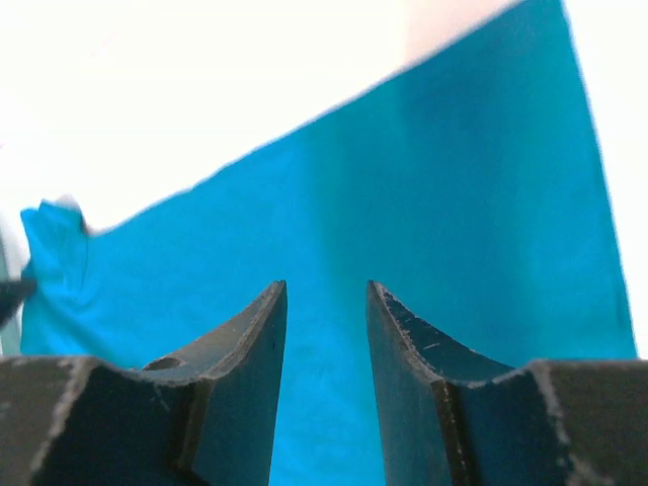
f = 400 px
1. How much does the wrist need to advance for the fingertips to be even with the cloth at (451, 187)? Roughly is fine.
About 0.06 m along the axis.
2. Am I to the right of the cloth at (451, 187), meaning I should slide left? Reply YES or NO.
NO
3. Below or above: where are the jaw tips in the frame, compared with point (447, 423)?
In the frame, the jaw tips are above point (447, 423).
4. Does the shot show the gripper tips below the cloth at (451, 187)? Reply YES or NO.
YES.
